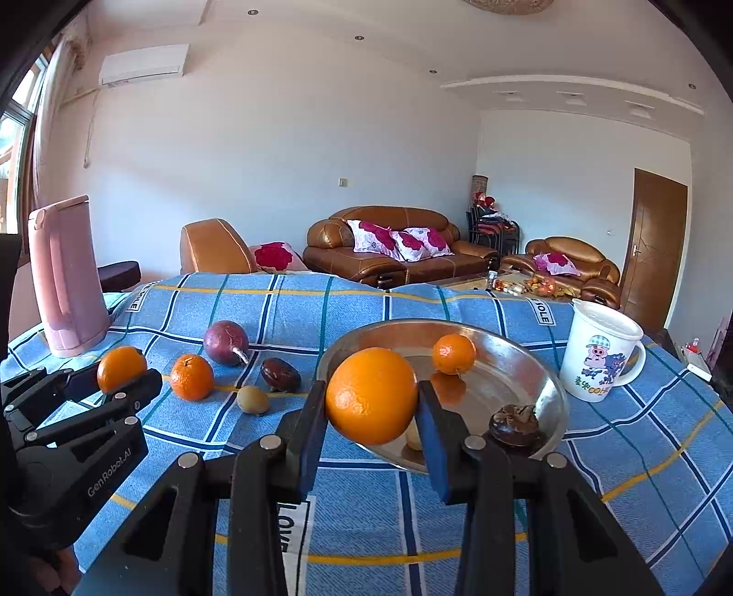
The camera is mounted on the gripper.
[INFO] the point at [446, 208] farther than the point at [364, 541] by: 3.63 meters
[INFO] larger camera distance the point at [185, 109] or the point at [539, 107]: The point at [539, 107]
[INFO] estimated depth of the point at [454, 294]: 0.38 meters
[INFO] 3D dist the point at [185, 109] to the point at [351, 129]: 1.71 meters
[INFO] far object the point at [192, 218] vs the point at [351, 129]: The point at [351, 129]
